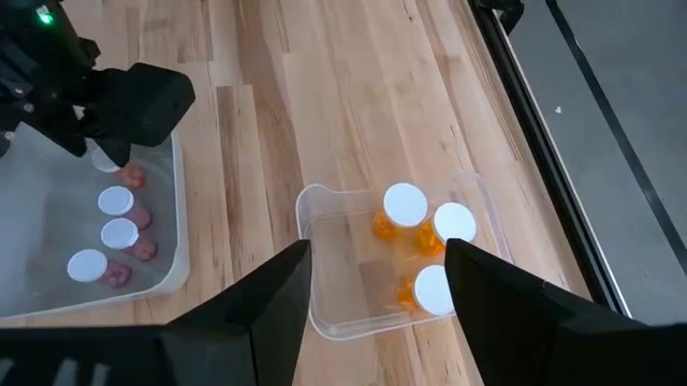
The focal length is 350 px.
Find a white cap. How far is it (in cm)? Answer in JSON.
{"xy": [404, 197], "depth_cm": 34.5}
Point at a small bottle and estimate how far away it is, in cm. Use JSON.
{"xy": [91, 268], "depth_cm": 27.7}
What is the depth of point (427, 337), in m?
0.369
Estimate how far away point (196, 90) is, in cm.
42.7
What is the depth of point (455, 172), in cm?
44.9
